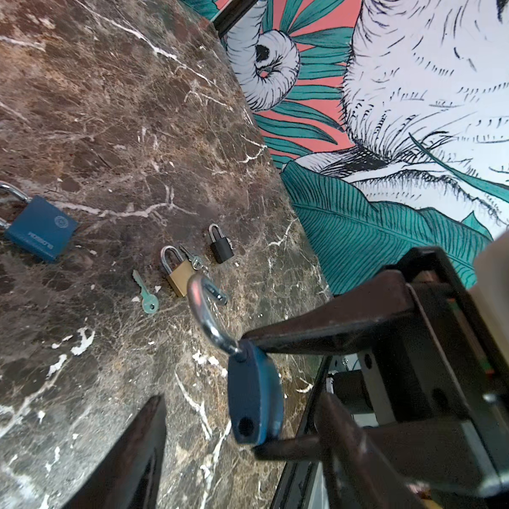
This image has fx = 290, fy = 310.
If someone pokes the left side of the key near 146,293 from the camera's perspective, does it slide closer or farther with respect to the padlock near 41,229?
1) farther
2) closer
1
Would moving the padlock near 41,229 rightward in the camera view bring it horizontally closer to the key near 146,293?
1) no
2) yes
2
